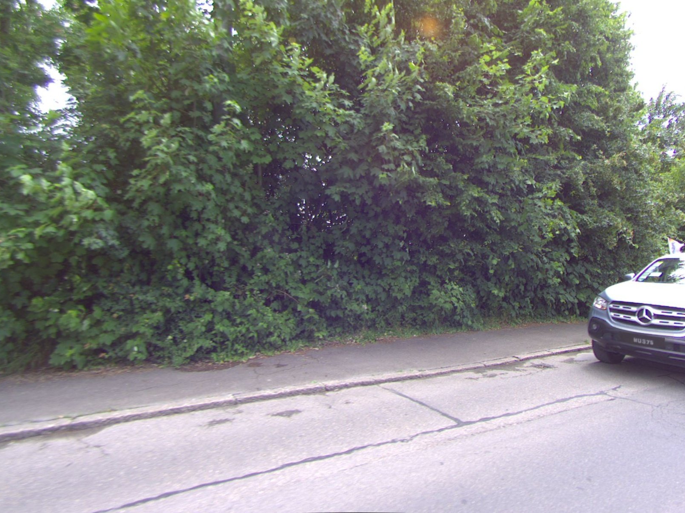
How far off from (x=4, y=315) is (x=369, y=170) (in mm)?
4857

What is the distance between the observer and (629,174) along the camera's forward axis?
10175mm

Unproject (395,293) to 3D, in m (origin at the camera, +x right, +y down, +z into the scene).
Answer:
(0.98, 0.65, 7.64)

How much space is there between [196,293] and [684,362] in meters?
7.47

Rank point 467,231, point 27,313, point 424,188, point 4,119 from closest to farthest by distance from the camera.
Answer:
point 4,119
point 27,313
point 424,188
point 467,231

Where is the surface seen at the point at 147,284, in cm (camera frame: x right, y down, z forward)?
(-261, 36, 577)

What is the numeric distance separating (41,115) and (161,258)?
2.02 meters

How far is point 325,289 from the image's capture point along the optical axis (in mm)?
7012

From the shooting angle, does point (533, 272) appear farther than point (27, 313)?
Yes

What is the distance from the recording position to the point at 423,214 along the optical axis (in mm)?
7642

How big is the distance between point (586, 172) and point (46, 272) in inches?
419

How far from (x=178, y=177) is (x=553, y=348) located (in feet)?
21.1

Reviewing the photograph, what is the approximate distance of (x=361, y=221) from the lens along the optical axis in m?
7.17

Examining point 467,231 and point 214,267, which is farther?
point 467,231

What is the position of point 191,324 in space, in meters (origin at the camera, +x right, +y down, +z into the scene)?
(-2.03, 0.88, 5.76)

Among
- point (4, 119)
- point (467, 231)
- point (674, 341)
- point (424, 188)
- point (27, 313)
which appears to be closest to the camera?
point (4, 119)

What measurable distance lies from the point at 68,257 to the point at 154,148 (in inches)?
66.2

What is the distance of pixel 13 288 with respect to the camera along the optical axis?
498cm

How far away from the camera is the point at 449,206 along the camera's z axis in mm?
7635

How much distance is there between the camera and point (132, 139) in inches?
214

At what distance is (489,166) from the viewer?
7.88 m

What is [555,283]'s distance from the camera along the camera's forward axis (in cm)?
999

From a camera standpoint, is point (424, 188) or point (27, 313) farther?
point (424, 188)
